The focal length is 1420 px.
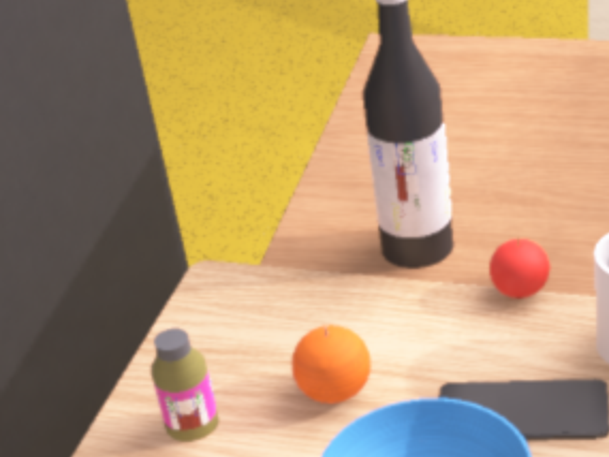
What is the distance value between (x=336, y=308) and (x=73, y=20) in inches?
24.12

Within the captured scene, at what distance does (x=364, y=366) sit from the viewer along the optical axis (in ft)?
4.165

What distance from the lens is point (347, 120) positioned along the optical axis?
1.704 metres

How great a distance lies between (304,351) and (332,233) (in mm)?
272

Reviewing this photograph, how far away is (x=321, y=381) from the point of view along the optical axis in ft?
4.127

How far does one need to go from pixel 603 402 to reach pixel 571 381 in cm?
4.1

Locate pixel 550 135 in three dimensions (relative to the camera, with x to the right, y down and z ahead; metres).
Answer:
(0.282, -0.108, 1.622)

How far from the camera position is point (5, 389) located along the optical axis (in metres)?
1.683

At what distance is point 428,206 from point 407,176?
4.3 centimetres

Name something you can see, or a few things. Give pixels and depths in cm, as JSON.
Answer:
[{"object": "bottle", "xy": [182, 387], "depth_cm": 124.4}, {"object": "phone", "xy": [541, 406], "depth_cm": 124.2}]

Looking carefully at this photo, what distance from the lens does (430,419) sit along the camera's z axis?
47.40 inches

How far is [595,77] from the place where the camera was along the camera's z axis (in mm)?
1715

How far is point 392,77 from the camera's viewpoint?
1337 millimetres

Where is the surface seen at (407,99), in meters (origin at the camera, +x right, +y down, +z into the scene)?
(0.096, -0.121, 1.340)

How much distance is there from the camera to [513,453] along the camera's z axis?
1.154m
